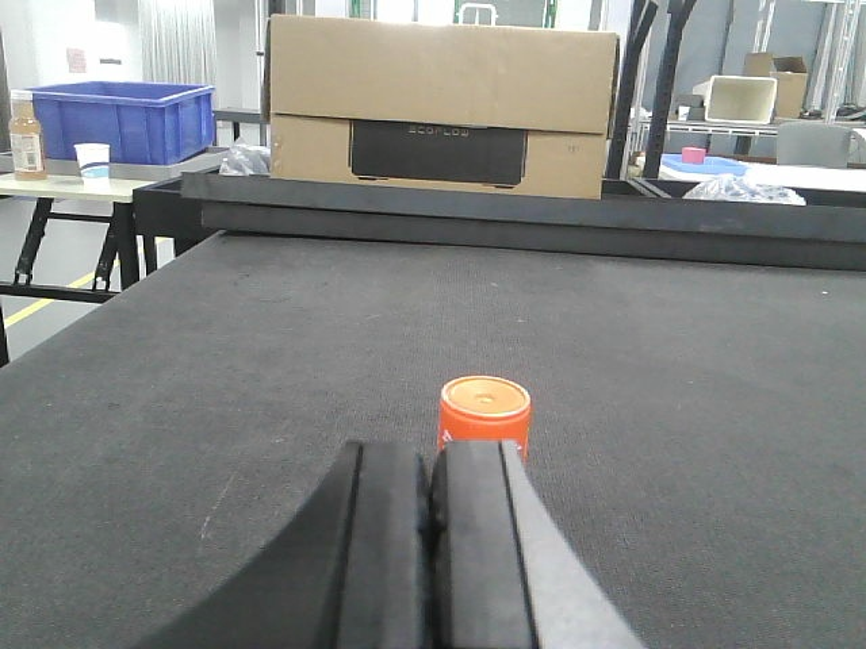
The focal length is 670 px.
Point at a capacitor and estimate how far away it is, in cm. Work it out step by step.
Pixel: (486, 413)
Opposite edges: (440, 409), (530, 419)
Apparent span = sqrt((530 - 440)**2 + (419 - 409)**2) = 91 px
True span ~ 4.5 cm
Depth = focal length * true span / apparent span = 670 * 4.5 / 91 = 33.1 cm
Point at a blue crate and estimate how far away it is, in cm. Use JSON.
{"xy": [123, 121], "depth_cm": 140.9}
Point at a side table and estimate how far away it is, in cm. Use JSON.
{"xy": [54, 183], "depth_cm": 135.4}
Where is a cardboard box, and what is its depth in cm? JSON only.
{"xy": [440, 110], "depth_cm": 88.2}
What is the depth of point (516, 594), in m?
0.073
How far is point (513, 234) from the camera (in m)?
0.904
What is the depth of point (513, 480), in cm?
9.6
